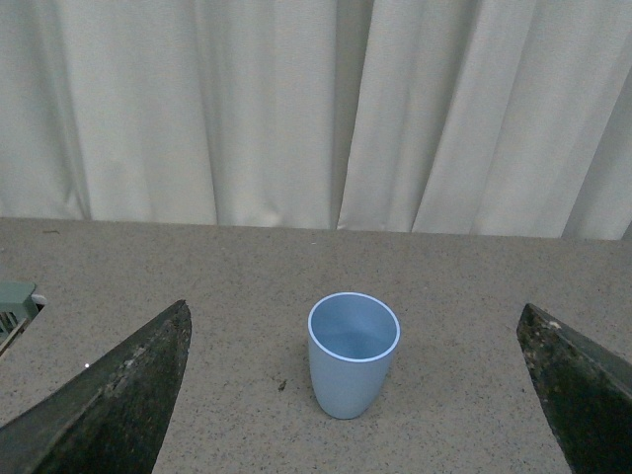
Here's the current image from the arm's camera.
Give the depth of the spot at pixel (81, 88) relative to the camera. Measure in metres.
Approximately 0.529 metres.
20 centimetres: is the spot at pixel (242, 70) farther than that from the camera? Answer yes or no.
Yes.
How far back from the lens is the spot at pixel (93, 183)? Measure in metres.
Approximately 0.608 metres.
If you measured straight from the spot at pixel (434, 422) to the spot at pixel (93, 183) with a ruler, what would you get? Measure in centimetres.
Approximately 57.9 centimetres.
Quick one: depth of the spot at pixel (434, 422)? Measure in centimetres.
Approximately 37.7 centimetres.
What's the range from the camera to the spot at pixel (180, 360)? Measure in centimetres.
Approximately 9.3 centimetres.
